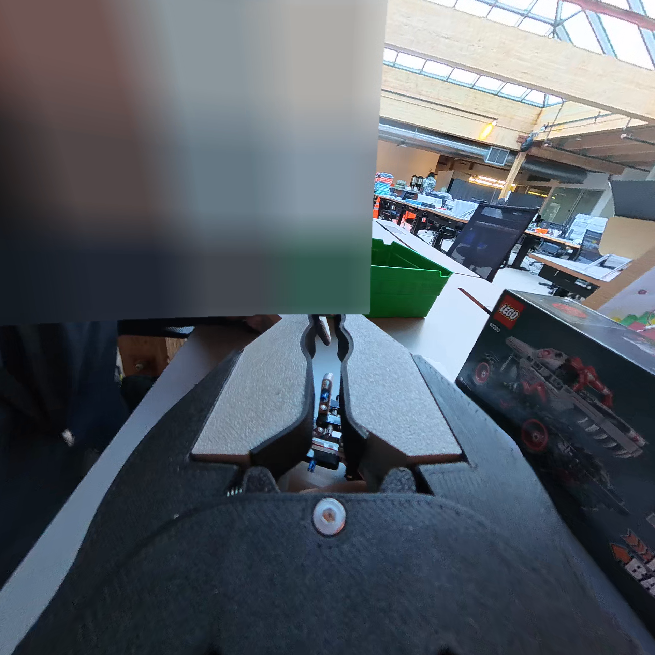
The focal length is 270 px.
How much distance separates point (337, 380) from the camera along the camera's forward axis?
0.338 metres

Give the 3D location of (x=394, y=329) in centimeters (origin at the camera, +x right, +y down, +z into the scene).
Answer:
(11.9, 0.3, 48.9)

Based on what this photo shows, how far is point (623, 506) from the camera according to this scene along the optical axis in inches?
7.66

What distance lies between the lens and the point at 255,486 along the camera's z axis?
0.187 feet

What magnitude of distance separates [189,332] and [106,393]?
0.689 ft

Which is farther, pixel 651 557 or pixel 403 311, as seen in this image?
pixel 403 311

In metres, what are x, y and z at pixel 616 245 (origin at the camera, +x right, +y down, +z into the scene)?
(1.758, -0.498, 1.669)

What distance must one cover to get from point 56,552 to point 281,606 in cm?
20.9

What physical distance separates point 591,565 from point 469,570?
0.280 m

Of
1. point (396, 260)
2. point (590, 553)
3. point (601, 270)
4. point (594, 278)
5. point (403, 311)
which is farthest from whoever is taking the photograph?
point (601, 270)

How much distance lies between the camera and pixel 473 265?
5.308 feet

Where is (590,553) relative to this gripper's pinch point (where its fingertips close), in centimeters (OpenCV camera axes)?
(20.4, 18.9, 6.0)

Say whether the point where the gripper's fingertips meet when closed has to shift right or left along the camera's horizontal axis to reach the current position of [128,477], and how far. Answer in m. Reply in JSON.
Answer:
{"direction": "left", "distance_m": 0.042}

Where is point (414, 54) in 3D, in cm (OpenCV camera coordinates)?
(123.8, -387.9, 390.4)

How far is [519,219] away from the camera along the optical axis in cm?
142.8

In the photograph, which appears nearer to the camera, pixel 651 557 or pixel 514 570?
pixel 514 570

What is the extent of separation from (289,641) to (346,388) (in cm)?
5.3

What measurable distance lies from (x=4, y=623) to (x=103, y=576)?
0.588 feet

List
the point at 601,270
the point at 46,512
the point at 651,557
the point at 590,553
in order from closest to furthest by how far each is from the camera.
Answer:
the point at 651,557 → the point at 590,553 → the point at 46,512 → the point at 601,270

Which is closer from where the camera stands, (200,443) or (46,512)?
(200,443)

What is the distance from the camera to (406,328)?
19.76 inches

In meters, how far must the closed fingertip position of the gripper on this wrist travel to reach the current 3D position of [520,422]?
0.257

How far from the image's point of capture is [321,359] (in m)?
0.372

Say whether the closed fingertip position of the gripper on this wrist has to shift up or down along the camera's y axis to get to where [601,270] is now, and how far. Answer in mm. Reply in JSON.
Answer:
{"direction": "up", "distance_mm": 357}

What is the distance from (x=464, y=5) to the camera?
14.046 feet

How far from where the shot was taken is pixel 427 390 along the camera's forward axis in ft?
0.267

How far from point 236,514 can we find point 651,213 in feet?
7.570
